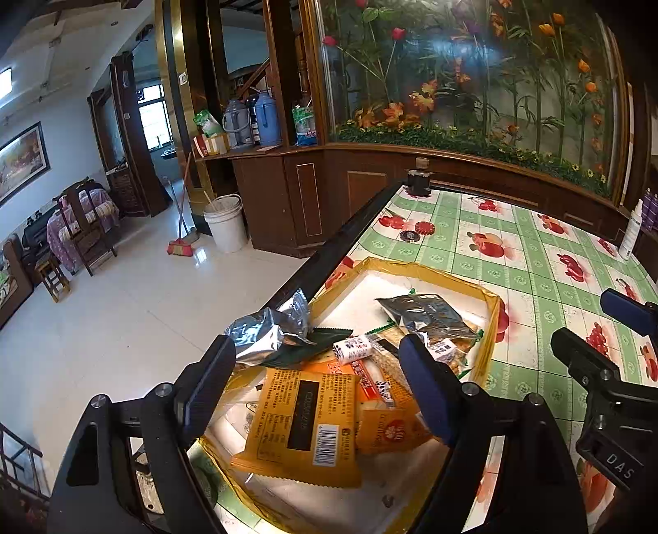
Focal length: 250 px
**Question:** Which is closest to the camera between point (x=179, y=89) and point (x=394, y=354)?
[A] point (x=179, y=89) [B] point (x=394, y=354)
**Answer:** B

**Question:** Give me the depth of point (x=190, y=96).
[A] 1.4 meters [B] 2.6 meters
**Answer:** A

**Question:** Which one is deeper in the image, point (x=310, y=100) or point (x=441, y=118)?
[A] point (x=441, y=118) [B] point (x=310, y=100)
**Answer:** B

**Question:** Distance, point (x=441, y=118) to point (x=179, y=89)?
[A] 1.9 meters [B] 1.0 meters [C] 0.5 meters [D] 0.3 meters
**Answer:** A

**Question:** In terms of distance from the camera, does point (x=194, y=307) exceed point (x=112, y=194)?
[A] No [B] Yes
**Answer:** A

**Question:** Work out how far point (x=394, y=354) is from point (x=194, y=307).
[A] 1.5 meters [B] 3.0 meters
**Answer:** A

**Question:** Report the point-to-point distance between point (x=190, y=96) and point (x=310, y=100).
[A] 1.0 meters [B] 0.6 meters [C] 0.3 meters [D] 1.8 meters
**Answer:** A

